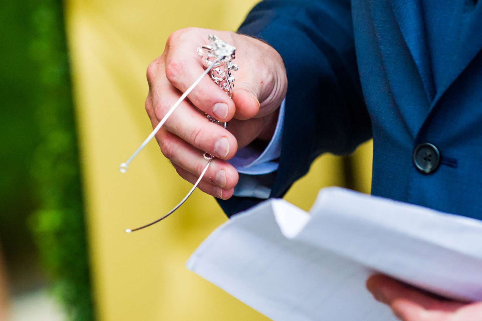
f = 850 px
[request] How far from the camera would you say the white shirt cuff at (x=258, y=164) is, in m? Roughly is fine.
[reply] About 0.53 m.
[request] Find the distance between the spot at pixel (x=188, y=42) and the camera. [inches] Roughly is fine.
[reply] About 18 in.
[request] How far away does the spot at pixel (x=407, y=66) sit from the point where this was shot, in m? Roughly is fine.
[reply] About 0.45 m.
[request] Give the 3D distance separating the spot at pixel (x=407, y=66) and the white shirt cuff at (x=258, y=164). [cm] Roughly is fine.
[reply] About 12 cm.
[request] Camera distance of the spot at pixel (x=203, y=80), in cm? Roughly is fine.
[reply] About 44 cm.
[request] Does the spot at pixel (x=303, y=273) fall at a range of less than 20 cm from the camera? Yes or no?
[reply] No.
